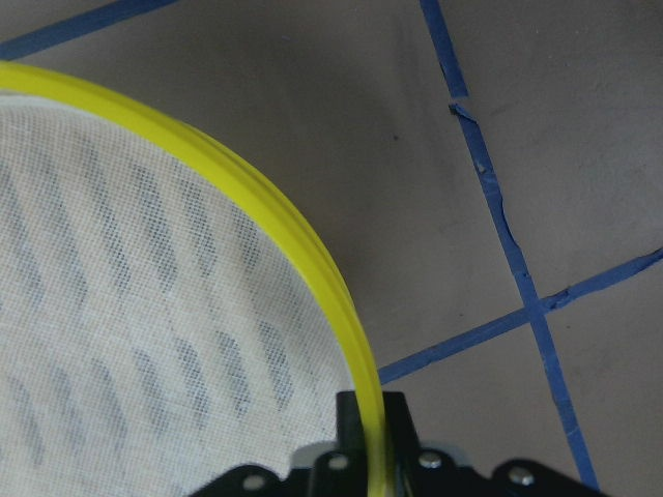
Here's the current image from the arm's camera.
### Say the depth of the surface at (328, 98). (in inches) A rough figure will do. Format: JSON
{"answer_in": 10}

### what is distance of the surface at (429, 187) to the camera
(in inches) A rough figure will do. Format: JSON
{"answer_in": 11}

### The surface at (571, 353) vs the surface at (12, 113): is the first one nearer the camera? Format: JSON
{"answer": false}

